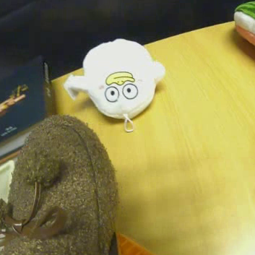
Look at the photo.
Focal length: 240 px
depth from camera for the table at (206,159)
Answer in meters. about 0.369 meters
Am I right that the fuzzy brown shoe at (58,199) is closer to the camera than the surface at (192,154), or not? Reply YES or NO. YES
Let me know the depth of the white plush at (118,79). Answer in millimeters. about 424 millimeters
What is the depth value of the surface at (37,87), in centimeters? about 45.9 centimeters
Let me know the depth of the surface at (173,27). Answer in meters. about 0.721 meters
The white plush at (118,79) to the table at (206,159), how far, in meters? about 0.221 meters
